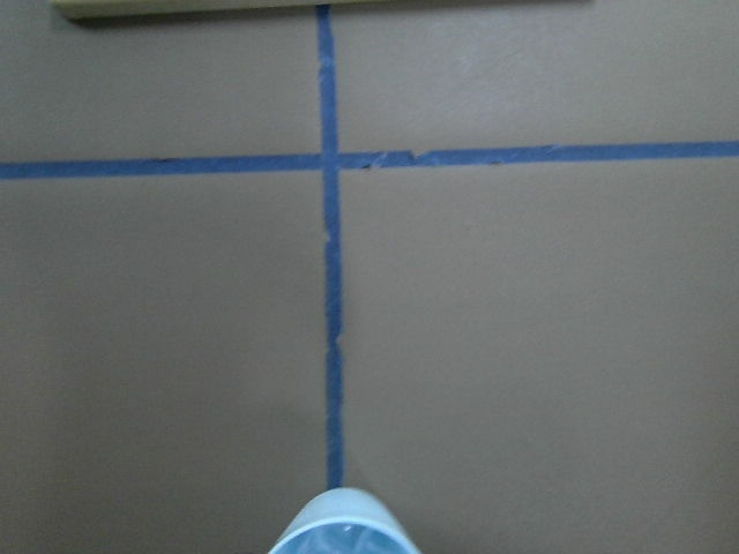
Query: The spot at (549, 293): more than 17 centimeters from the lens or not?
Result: yes
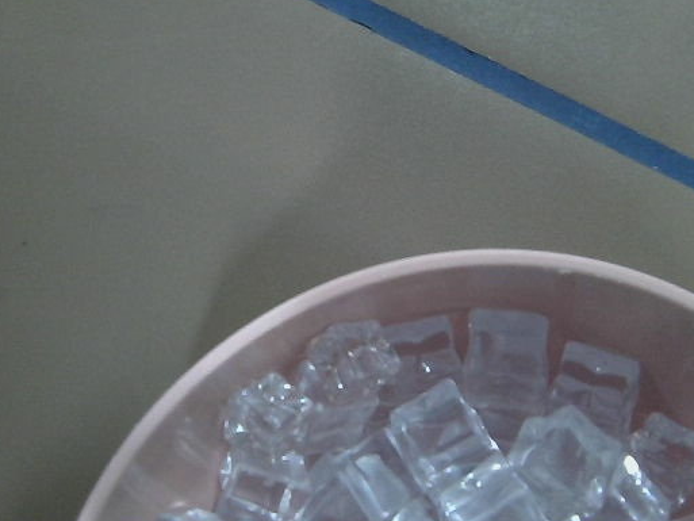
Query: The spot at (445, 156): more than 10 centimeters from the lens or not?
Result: yes
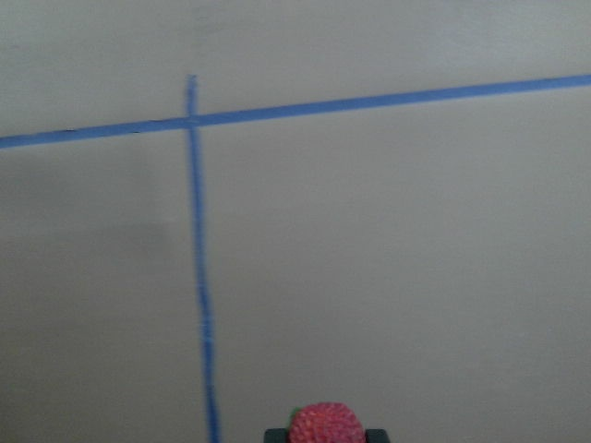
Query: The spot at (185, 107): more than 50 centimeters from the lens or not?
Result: no
